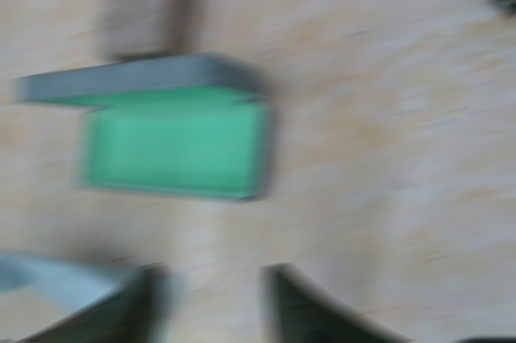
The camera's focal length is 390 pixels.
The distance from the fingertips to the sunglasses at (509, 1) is 20.2 centimetres.
